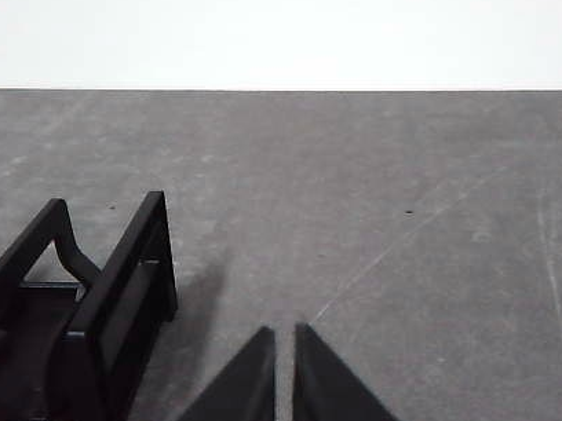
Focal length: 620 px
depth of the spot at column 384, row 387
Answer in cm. Roughly 30.8cm.
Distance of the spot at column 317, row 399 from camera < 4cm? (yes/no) no
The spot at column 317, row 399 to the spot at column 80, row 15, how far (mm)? I'd say 707mm.
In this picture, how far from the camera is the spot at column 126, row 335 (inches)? 11.1in, roughly.
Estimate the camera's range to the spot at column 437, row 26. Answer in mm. Roughly 691mm.
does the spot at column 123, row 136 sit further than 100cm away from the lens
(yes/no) no
